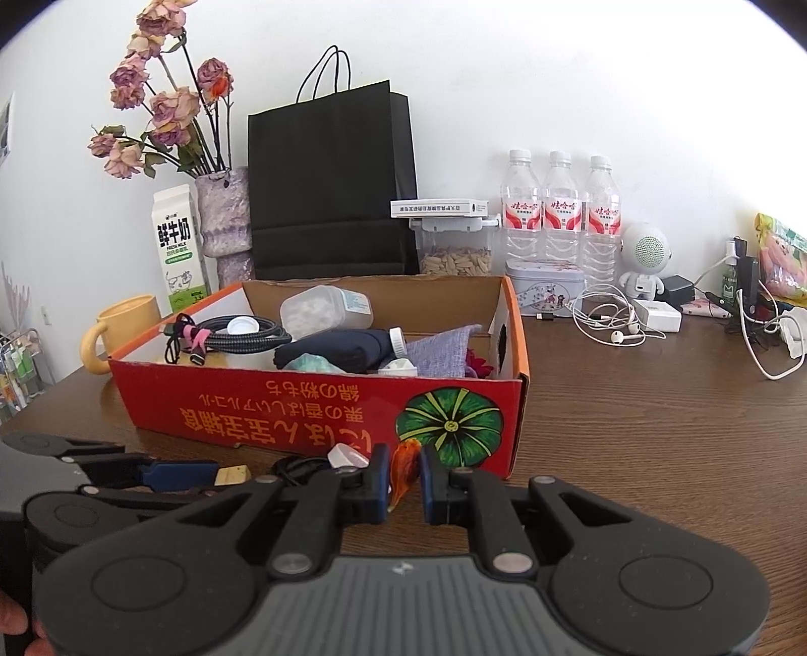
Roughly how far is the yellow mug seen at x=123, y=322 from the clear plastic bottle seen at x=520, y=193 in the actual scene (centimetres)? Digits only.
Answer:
58.5
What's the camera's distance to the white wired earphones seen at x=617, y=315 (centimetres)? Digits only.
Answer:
44.4
